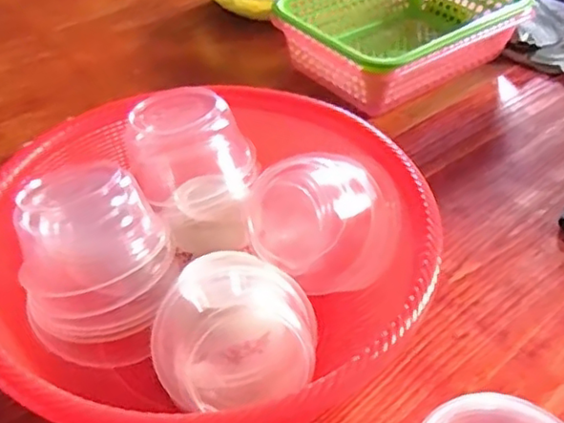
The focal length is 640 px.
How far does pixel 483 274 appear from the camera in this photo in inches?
23.35

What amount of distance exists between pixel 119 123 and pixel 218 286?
0.212 metres

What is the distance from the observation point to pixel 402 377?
511 millimetres

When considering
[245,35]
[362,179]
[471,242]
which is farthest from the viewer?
[245,35]

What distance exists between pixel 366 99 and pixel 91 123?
0.333m

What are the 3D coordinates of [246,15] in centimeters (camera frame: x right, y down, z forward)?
(-5.2, -29.2, 94.9)

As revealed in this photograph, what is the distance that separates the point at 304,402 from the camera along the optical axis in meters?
0.365

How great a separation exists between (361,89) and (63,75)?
0.408 meters

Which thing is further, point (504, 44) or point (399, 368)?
point (504, 44)

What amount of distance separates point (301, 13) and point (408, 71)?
0.197 meters

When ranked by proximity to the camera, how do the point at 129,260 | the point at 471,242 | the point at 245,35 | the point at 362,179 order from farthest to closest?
the point at 245,35 → the point at 471,242 → the point at 362,179 → the point at 129,260

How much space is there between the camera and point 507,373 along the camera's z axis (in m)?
0.514

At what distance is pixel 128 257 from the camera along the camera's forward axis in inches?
18.79

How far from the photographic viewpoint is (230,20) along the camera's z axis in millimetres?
980

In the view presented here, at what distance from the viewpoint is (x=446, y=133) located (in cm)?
76.2

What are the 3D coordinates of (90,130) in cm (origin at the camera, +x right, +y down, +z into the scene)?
(-17.2, -7.3, 57.3)

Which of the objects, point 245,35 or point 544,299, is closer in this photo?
point 544,299

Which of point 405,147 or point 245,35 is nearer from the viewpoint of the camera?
point 405,147

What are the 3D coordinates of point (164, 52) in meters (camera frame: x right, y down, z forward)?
(-0.174, -0.236, 0.944)

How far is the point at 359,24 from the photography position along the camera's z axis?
3.010 ft

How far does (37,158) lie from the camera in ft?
1.804

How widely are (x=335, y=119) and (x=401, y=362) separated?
22.3 cm
